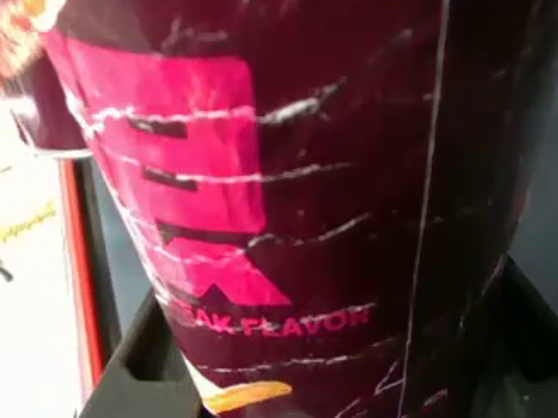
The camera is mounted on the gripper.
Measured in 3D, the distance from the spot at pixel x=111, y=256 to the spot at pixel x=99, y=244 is 0.010 m.
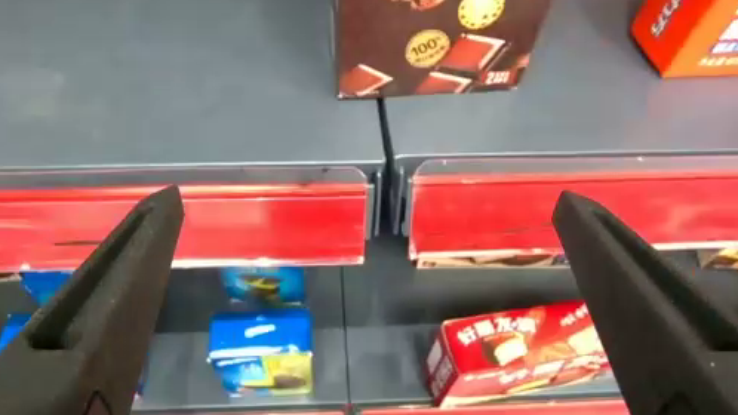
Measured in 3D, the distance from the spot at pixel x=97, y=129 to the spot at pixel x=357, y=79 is 0.123 m.
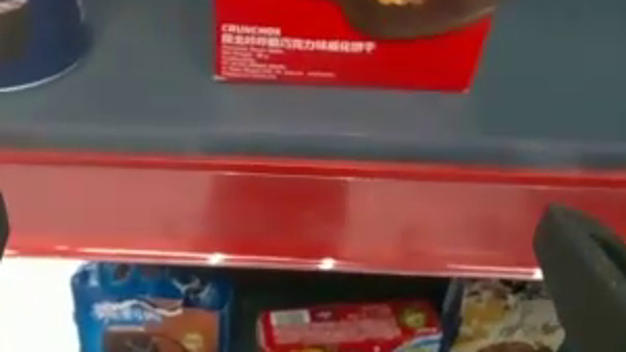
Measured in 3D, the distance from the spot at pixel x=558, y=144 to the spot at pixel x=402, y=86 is 0.059 m.
